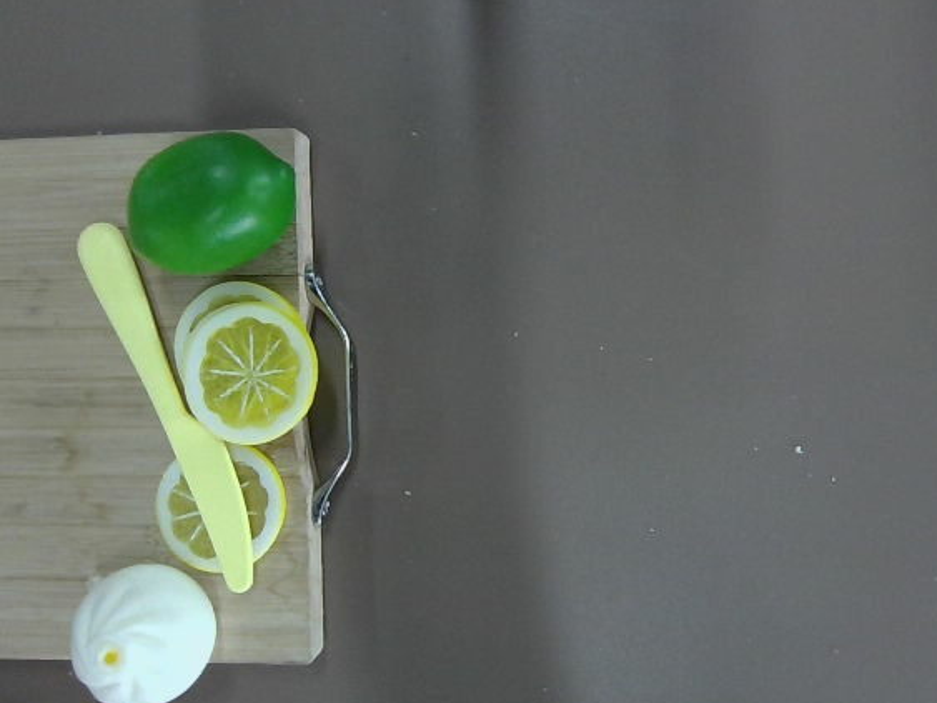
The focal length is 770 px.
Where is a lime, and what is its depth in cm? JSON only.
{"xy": [212, 200], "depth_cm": 29.4}
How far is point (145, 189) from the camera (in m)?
0.295
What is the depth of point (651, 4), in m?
0.342
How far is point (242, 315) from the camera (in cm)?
32.5
